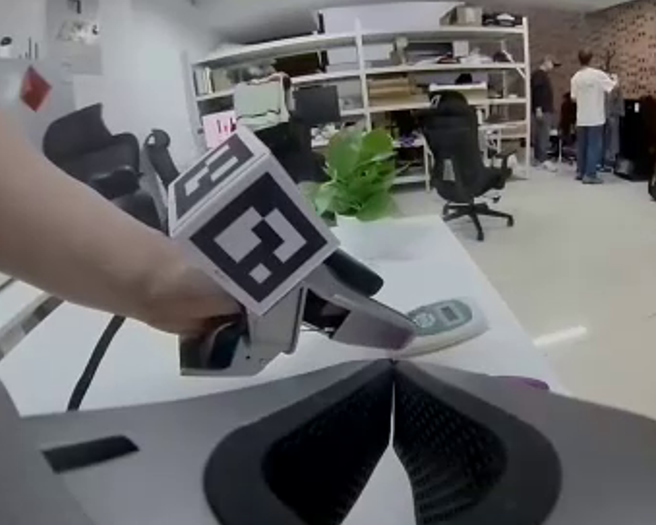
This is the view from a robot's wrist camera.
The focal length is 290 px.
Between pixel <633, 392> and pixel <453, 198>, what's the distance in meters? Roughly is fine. 1.6 meters
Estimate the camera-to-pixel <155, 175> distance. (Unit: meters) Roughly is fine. 2.3 meters
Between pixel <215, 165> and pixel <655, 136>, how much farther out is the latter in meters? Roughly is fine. 1.7 meters
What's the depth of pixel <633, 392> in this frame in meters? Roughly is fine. 0.7 meters
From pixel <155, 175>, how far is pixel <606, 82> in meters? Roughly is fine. 4.6 meters
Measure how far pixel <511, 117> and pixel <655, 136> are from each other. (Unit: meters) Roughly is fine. 1.9 meters
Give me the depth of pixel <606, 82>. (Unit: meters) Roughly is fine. 1.8 meters
